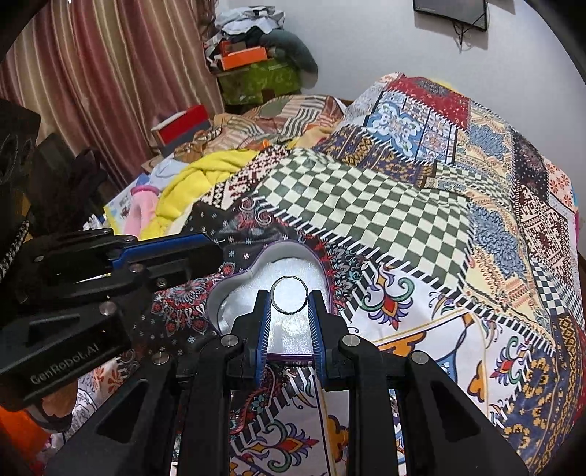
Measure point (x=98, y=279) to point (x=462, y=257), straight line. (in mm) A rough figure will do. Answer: 262
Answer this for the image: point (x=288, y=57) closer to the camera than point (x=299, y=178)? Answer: no
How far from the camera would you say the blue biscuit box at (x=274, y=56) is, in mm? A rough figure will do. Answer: no blue biscuit box in view
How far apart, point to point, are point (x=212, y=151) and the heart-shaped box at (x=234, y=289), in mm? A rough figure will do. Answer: 645
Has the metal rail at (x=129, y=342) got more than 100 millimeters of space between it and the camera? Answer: no metal rail visible
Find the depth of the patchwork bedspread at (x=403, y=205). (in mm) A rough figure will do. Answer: 217
